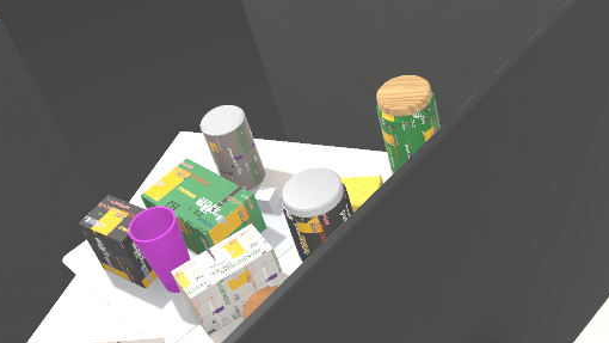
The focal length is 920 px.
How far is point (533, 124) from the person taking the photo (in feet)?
2.176

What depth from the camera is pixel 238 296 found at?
1170 mm

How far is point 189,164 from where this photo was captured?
4.404 ft

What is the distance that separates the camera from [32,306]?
5.467 ft

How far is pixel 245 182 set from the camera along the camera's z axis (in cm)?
135.5

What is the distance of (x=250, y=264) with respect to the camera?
1.153 metres

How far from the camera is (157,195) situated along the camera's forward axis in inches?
51.46

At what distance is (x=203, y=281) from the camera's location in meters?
1.145

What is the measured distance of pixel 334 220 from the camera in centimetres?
116.0
